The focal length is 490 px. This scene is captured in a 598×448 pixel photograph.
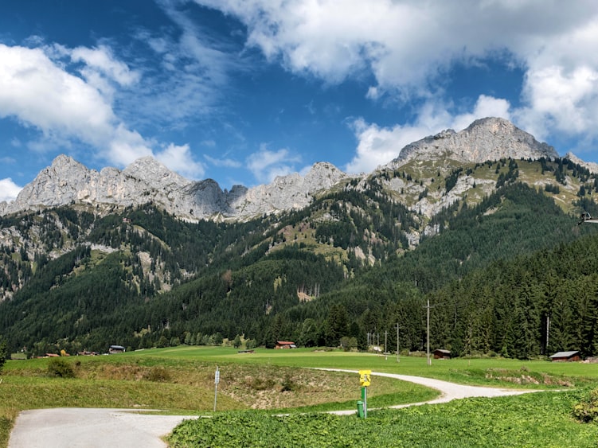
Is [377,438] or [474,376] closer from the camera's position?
[377,438]

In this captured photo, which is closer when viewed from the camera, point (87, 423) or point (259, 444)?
point (259, 444)

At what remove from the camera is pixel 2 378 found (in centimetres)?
5103

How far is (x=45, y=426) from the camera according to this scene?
86.5 ft

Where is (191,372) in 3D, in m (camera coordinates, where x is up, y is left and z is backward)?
(-20.42, 14.80, -66.71)

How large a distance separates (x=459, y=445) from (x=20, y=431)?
2129cm

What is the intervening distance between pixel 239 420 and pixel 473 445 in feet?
38.4

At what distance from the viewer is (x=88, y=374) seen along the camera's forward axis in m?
70.2

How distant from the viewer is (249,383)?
194ft

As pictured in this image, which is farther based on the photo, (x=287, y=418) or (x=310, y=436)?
(x=287, y=418)

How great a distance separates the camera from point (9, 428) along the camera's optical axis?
24.8 metres

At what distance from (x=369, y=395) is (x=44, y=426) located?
30900mm

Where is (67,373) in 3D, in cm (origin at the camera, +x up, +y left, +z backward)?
(-2093, 3242, -6693)

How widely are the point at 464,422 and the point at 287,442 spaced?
460 inches

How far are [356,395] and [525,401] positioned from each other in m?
17.1

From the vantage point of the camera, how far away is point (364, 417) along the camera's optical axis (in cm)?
2940

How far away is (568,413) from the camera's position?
106 feet

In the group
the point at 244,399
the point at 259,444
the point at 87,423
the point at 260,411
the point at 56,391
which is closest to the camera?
the point at 259,444

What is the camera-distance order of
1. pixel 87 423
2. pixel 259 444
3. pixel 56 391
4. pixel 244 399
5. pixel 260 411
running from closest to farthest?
1. pixel 259 444
2. pixel 87 423
3. pixel 260 411
4. pixel 56 391
5. pixel 244 399

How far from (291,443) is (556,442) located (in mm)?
12405

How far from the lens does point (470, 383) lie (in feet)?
187

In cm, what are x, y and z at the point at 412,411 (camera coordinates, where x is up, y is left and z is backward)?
(-1201, -722, -3196)

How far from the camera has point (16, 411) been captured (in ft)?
102
